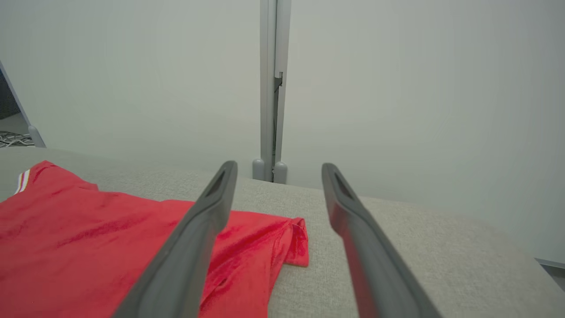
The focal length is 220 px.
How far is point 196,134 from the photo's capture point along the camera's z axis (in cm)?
66.9

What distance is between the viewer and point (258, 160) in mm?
662

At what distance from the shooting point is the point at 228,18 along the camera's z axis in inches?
19.49

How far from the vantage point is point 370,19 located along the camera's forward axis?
17.18 inches

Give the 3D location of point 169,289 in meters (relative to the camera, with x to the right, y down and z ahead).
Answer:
(-0.028, 0.033, 0.052)

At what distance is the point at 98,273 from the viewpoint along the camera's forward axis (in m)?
0.20

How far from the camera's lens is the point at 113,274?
19.5 centimetres

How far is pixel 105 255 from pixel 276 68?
480 millimetres

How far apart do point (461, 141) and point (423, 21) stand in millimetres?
292

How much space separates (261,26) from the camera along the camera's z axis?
0.49 m

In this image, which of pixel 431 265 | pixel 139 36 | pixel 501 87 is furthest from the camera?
pixel 139 36

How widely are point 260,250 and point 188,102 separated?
53.8 centimetres

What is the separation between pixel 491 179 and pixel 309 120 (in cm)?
49.2

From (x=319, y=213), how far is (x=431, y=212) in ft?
0.61

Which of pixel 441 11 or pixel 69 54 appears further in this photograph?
pixel 69 54

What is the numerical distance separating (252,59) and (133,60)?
0.35m

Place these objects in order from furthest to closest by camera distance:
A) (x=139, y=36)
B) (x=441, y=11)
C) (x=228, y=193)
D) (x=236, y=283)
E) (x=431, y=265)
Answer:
(x=139, y=36) > (x=441, y=11) > (x=431, y=265) > (x=236, y=283) > (x=228, y=193)

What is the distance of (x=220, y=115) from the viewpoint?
620 millimetres

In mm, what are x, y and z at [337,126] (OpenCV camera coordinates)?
(146, -79, 560)

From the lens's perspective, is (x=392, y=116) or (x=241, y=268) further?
(x=392, y=116)

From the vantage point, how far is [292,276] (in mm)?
221

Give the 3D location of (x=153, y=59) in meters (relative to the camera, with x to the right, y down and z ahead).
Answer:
(-0.350, -0.264, 0.581)

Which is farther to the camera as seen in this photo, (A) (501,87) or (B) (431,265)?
(A) (501,87)
